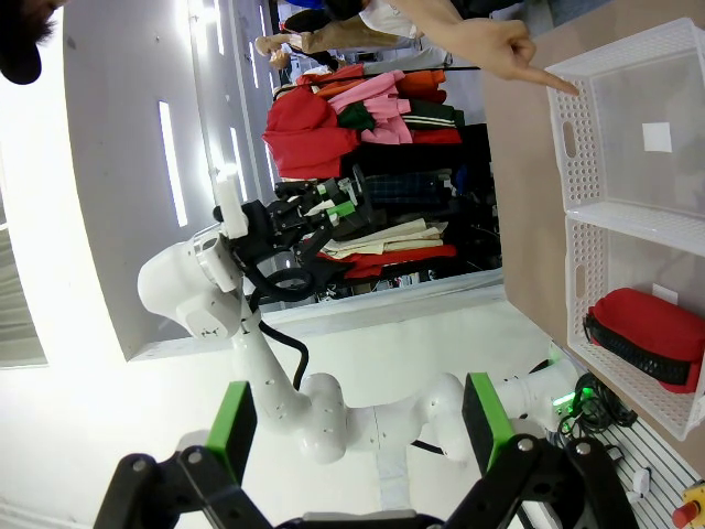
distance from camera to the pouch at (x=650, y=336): 0.36 m
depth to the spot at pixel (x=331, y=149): 1.66 m
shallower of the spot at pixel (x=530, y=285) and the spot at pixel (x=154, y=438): The spot at pixel (x=530, y=285)
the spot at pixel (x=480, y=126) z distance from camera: 1.85 m
